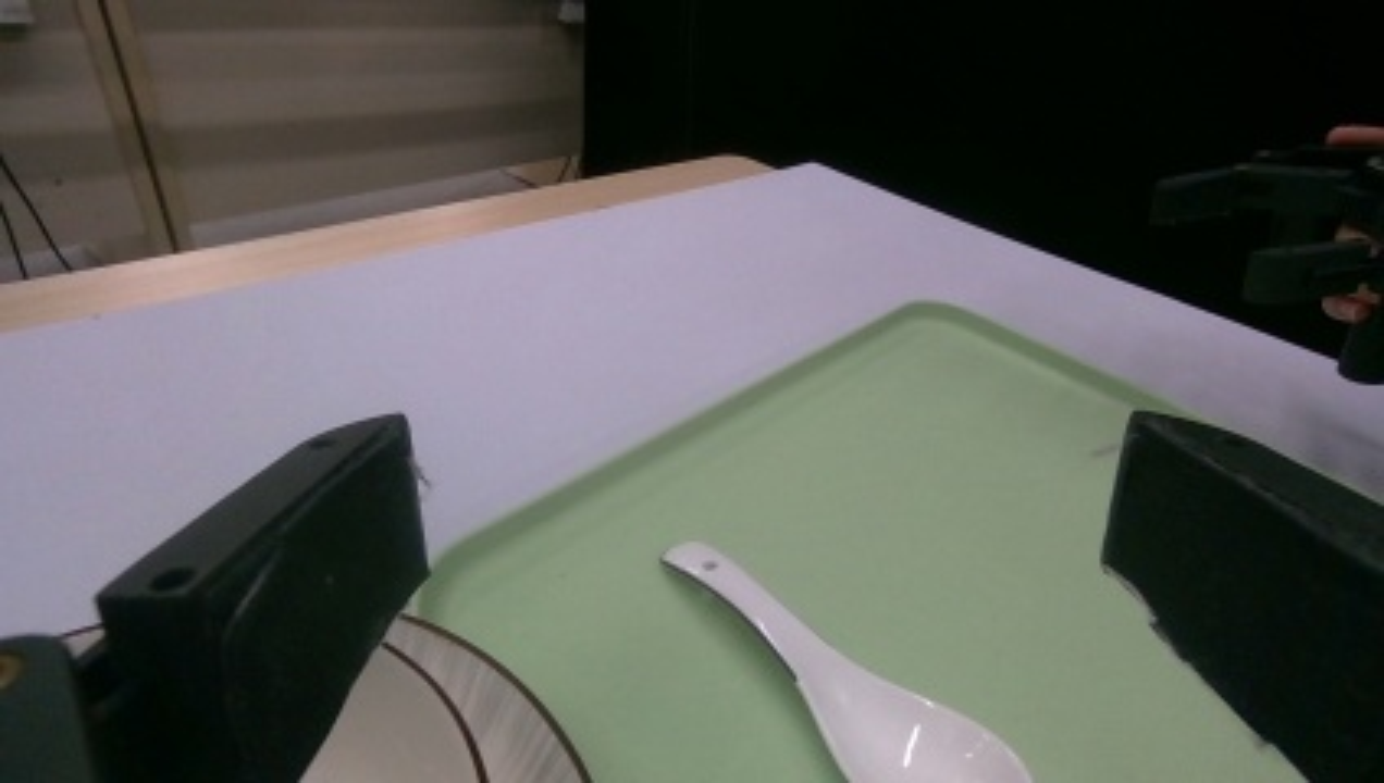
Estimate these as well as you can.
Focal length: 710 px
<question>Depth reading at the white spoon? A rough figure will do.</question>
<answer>20 cm</answer>
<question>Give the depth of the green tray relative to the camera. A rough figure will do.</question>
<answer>32 cm</answer>
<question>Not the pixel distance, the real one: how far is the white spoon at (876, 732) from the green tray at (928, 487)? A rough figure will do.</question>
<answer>14 cm</answer>
